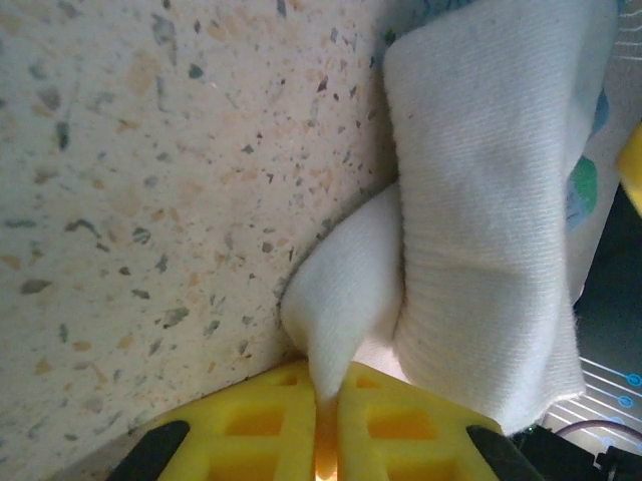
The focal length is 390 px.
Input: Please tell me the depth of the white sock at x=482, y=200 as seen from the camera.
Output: 2.9 in
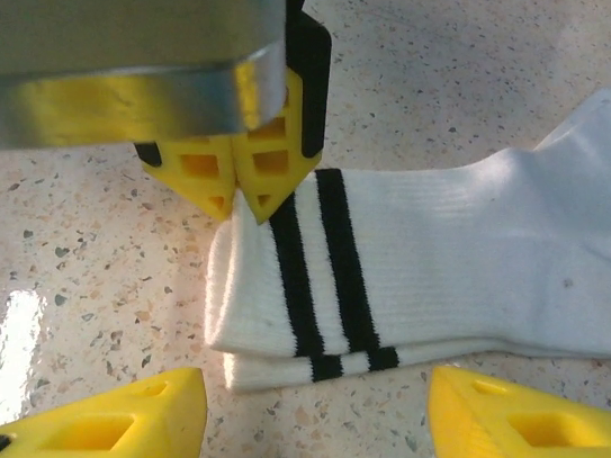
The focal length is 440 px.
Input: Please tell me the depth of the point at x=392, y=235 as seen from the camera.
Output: 6.4 in
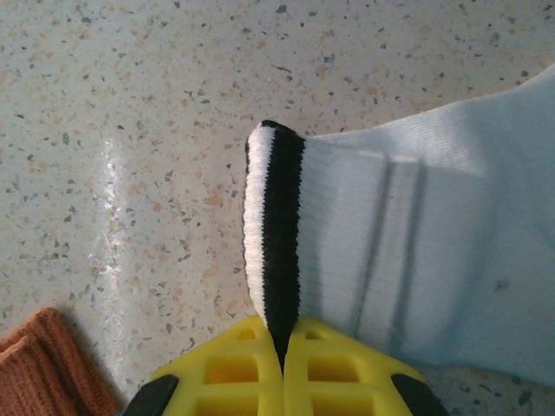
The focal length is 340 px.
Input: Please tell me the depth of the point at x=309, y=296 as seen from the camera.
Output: 3.6 in
